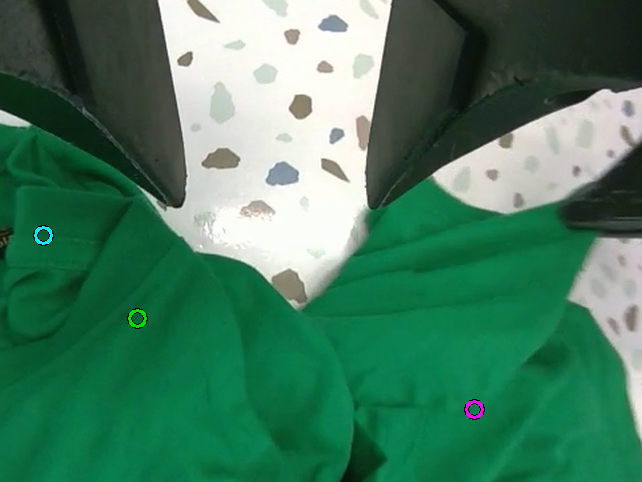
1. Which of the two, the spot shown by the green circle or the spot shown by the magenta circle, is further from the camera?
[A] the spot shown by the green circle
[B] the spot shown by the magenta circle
B
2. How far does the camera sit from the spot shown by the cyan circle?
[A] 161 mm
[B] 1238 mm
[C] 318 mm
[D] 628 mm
A
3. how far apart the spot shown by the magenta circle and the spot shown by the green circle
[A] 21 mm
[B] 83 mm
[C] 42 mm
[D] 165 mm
D
